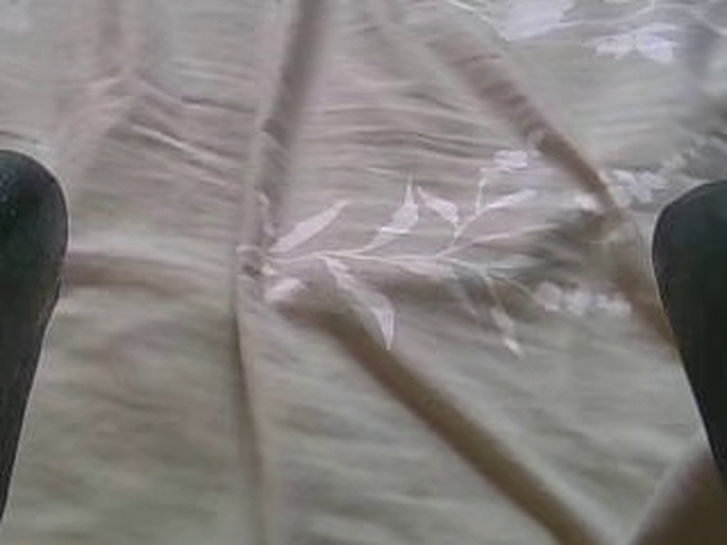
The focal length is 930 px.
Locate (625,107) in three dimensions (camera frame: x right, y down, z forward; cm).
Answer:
(14.3, -9.1, 50.2)

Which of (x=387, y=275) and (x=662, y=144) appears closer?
(x=387, y=275)

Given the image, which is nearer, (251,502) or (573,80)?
(251,502)

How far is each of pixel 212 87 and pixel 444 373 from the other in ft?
0.685

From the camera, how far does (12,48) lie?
19.70 inches

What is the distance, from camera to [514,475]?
37.7 centimetres

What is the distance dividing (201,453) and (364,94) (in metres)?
0.223

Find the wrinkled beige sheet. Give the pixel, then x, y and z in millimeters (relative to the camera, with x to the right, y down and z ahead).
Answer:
(314, 76), at (-29, -111, 504)

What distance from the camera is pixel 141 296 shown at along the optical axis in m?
0.410

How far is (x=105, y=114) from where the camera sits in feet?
1.555

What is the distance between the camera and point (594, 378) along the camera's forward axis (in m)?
0.408

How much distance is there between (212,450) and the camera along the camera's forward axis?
371 mm

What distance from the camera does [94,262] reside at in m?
0.419

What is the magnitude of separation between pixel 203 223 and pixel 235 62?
0.118m

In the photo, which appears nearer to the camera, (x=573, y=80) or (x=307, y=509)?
(x=307, y=509)

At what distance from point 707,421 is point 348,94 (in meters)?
0.417

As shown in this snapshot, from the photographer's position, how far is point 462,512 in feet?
1.206

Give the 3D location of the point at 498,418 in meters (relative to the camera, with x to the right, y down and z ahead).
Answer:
(0.055, 0.060, 0.390)
